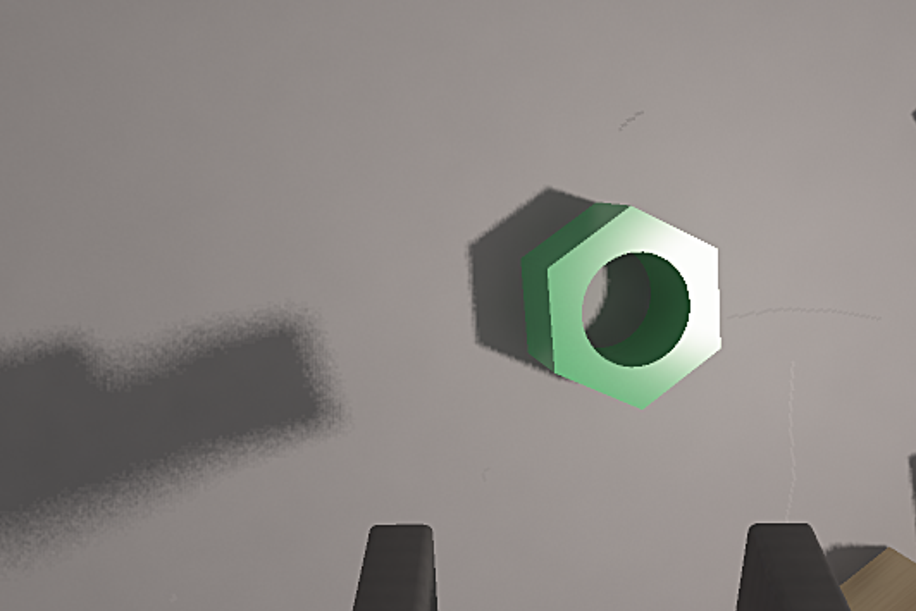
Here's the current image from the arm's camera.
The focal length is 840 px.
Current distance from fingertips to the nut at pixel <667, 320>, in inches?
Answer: Approx. 3.5 in.
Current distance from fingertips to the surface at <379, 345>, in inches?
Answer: Approx. 3.4 in.
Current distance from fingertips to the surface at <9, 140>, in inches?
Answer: Approx. 5.4 in.
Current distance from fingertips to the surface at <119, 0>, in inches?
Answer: Approx. 5.5 in.
